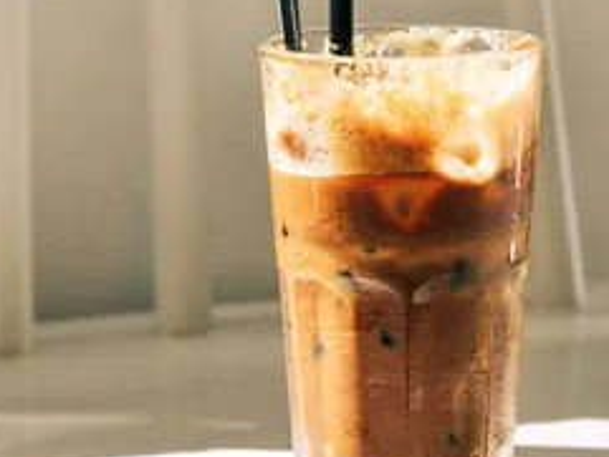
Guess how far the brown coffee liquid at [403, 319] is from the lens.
834 millimeters
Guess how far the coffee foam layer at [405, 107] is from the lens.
828 millimeters
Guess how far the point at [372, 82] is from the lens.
826 millimeters
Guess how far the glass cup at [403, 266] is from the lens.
832 millimeters
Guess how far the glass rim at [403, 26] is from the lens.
912 millimeters
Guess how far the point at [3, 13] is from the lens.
1064 millimeters
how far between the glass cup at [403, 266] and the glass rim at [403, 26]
109 millimeters
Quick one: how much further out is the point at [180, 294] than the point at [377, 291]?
268 millimeters
